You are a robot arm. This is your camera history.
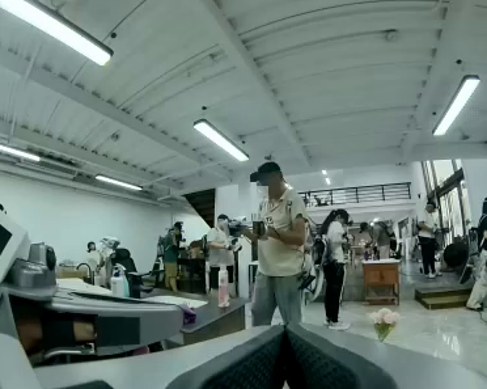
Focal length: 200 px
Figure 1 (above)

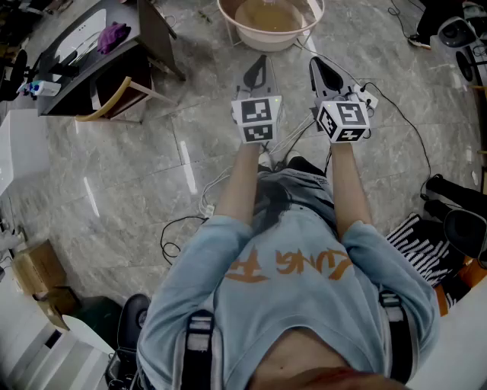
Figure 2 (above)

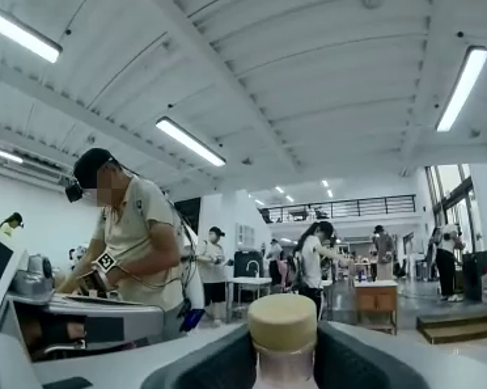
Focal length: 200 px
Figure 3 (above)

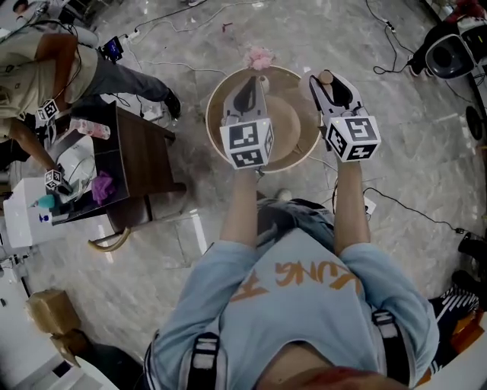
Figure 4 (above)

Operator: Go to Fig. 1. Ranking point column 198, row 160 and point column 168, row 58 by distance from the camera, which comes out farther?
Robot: The more distant is point column 198, row 160.
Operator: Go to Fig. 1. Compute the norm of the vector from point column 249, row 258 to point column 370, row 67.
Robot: 3.67 meters
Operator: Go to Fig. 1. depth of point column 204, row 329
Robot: Around 0.67 meters.
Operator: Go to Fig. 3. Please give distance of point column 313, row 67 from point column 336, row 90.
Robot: 0.40 meters
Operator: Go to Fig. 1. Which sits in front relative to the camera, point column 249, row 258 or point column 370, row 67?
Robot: It's point column 370, row 67.
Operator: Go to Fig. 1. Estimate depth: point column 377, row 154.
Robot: Maybe 3.19 meters.
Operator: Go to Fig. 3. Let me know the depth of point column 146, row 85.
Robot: Approximately 2.03 meters.
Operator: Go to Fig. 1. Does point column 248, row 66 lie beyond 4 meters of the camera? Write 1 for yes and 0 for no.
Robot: 0
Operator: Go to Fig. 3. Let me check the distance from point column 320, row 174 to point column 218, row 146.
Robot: About 1.80 meters, straight-line.
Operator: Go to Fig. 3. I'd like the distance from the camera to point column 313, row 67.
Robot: About 1.65 meters.
